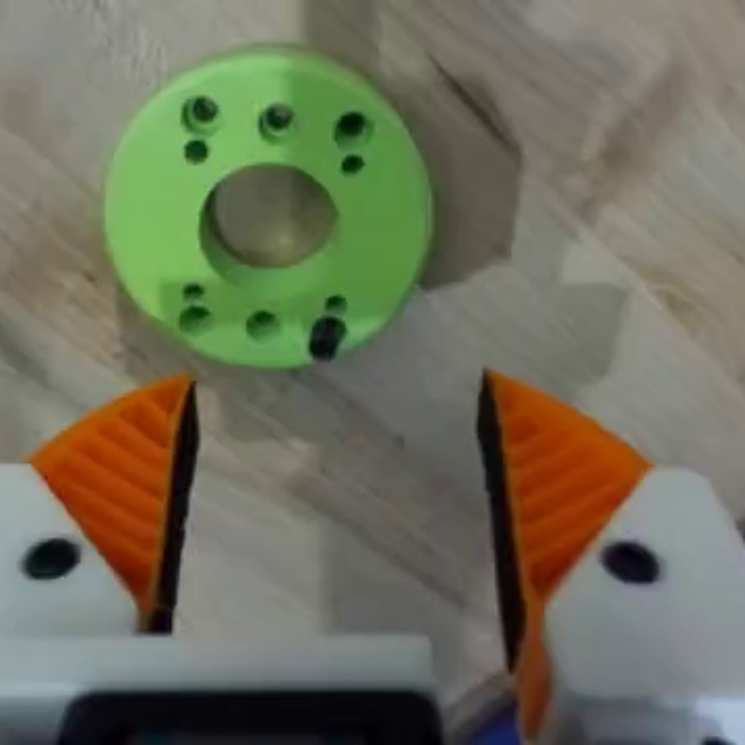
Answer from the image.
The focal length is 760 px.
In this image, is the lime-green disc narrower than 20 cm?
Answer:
yes
